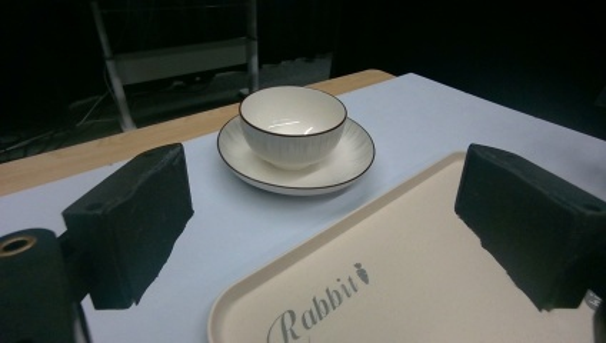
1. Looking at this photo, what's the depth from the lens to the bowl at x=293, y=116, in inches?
Measured from the camera, the bowl at x=293, y=116 is 15.1 inches away.
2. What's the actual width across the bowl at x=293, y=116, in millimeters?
The width across the bowl at x=293, y=116 works out to 101 millimeters.
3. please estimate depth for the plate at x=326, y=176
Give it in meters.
The camera sees the plate at x=326, y=176 at a depth of 0.351 meters.
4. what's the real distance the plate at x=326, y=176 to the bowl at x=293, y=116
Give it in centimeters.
The distance from the plate at x=326, y=176 to the bowl at x=293, y=116 is 8.9 centimeters.
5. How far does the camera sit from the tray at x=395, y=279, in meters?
The camera sees the tray at x=395, y=279 at a depth of 0.254 meters.
